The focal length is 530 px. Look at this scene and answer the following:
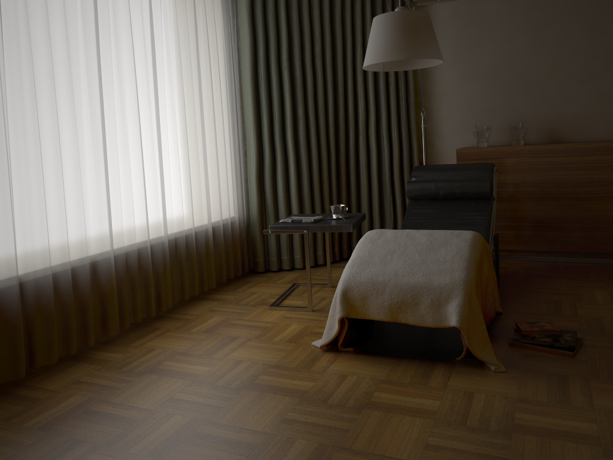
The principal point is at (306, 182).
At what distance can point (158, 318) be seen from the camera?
319 cm

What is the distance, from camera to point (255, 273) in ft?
13.8

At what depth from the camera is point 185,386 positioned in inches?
88.6

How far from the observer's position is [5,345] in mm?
2292

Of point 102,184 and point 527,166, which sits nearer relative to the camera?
point 102,184

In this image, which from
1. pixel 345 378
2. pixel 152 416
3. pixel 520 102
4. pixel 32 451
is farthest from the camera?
pixel 520 102

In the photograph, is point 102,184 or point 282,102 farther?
point 282,102

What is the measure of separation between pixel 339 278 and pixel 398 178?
112 cm

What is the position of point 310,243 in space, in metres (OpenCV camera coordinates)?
(0.03, 0.49, 4.25)

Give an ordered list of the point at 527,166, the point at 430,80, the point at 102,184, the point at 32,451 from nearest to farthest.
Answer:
the point at 32,451 → the point at 102,184 → the point at 527,166 → the point at 430,80

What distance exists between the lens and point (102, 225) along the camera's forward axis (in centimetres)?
278

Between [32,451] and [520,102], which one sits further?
[520,102]

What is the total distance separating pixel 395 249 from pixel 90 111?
1714 mm

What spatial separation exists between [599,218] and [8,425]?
12.6ft

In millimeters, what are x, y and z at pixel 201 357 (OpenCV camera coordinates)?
(-509, 847, 2562)

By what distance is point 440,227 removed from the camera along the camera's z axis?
11.3 ft

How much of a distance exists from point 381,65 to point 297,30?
4.00 feet

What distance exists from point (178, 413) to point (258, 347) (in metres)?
0.68

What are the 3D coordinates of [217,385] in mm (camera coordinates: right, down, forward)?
(-380, 862, 2246)

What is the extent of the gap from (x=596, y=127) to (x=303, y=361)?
3.19 meters

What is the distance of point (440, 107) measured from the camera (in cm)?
471

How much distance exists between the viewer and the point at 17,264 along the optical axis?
7.75 ft

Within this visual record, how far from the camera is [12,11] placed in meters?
2.35
